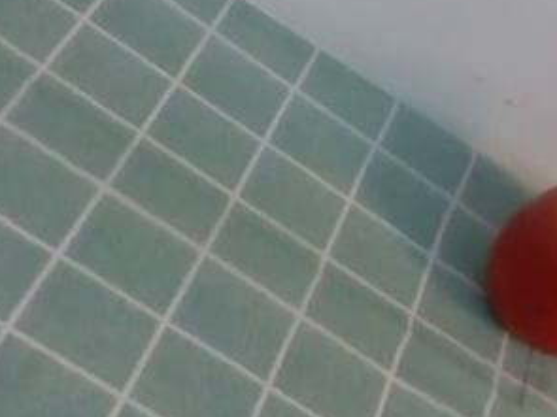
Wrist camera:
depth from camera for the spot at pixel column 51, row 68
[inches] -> Approximately 19.3 inches.
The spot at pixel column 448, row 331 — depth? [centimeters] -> Approximately 51.0 centimeters.
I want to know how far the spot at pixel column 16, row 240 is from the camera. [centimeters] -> Approximately 43.2 centimeters.
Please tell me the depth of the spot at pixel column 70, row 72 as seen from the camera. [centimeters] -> Approximately 49.3 centimeters.
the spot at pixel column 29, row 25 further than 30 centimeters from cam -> Yes.
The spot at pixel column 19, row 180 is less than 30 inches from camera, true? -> Yes.
